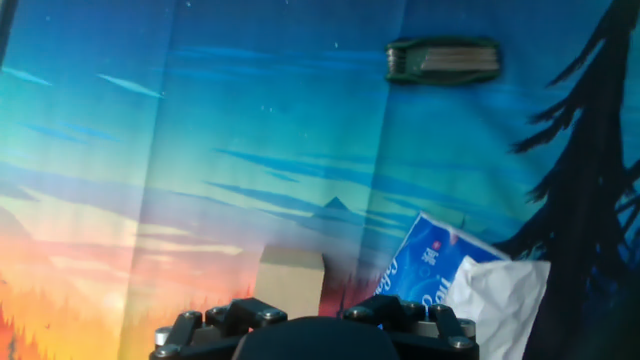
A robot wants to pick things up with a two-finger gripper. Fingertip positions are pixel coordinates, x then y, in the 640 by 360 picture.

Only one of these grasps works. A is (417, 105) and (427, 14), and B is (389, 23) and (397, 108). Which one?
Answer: A

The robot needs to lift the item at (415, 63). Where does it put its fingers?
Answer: [[439, 97], [440, 25]]

